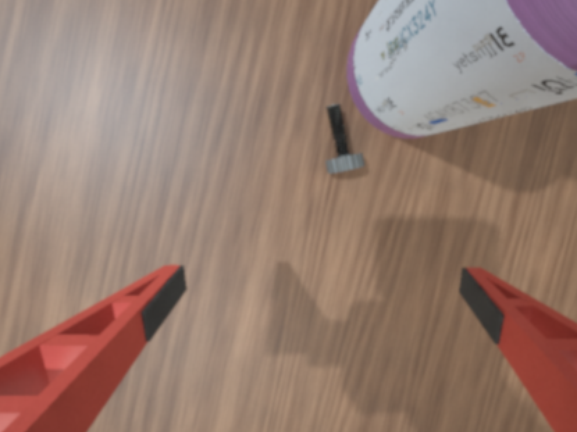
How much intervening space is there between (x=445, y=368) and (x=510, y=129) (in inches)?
5.69

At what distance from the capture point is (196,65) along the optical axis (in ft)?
0.576

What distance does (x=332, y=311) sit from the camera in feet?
0.637

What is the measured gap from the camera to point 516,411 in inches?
8.25

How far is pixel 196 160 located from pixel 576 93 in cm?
15.3

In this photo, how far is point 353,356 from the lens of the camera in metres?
0.198

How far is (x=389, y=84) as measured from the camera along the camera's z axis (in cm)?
13.4

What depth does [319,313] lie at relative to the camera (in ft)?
0.635

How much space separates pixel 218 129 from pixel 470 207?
144mm

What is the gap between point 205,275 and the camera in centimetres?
18.7

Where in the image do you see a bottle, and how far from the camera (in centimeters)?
(544, 34), 6.6 centimeters

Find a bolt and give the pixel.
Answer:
(339, 143)

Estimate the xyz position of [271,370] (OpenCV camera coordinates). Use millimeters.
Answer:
(-8, 83, 195)

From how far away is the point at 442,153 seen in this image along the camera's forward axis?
189mm

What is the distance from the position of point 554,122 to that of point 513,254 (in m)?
0.081

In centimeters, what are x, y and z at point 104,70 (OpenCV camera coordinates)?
(-8.5, -6.8, 17.3)
